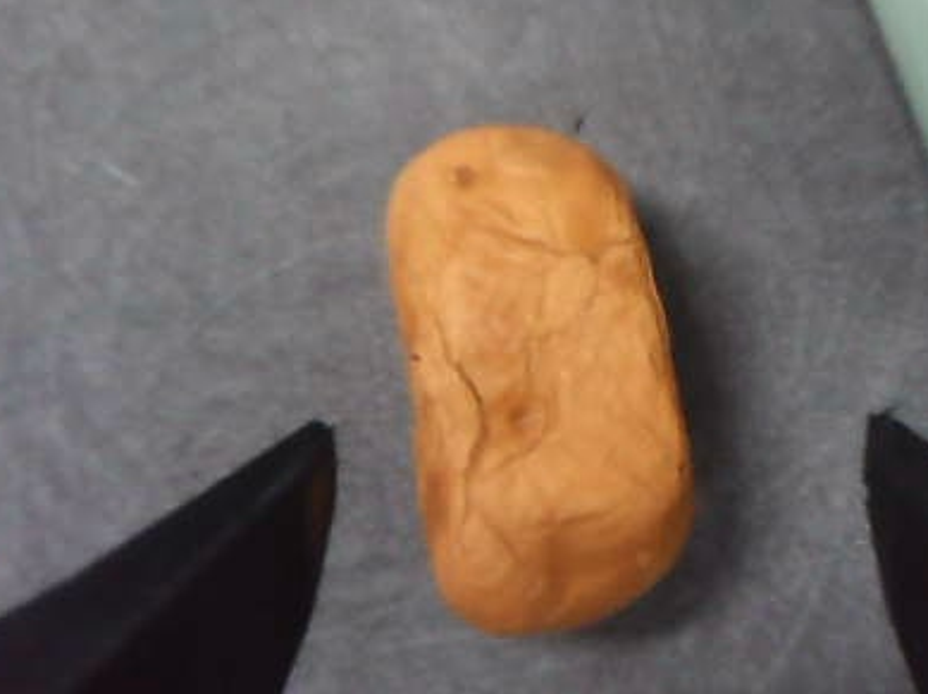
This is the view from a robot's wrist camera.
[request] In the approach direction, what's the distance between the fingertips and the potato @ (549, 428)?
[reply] about 0.042 m
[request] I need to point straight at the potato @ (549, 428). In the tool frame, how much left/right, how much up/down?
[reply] left: 0.009 m / down: 0.024 m
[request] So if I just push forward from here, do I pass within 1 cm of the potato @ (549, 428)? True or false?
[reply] false
